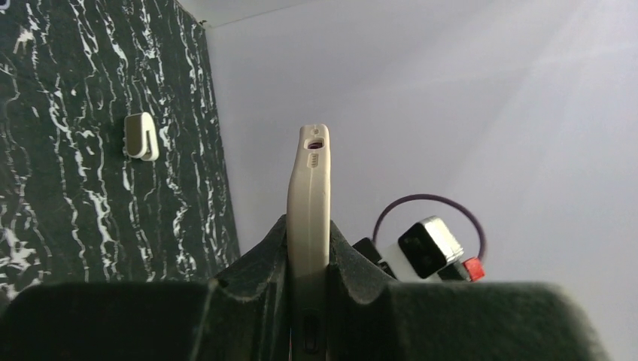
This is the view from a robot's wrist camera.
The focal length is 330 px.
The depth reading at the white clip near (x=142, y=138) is 43.9 centimeters.
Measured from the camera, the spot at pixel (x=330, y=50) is 77.1 centimeters away.
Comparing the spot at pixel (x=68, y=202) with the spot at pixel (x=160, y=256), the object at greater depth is the spot at pixel (x=160, y=256).
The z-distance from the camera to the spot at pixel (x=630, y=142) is 65.8 centimeters.
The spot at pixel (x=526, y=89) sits 69.2 centimeters from the camera.
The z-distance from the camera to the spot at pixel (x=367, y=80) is 75.6 centimeters.
